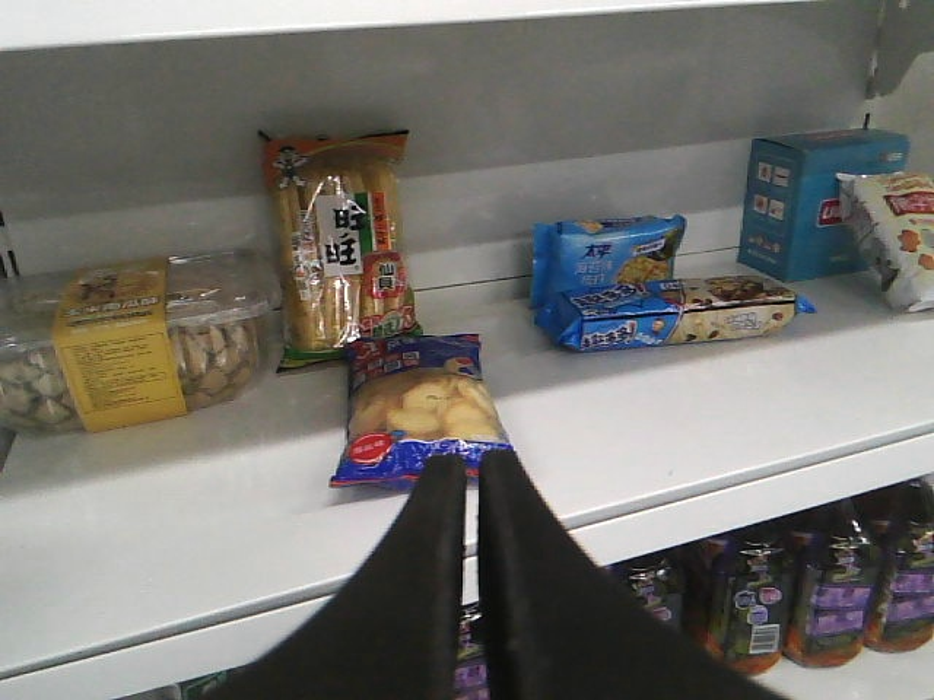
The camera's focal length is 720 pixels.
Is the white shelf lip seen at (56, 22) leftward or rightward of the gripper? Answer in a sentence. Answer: Relative to the end effector, the white shelf lip seen at (56, 22) falls on the left.
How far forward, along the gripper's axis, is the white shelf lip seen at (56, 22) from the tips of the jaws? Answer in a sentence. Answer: Only counting the approach direction, the white shelf lip seen at (56, 22) is forward of the fingertip plane by 7.3 inches.
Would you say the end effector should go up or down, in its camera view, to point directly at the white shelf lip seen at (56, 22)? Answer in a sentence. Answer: In image space, the end effector points at the white shelf lip seen at (56, 22) after moving up.
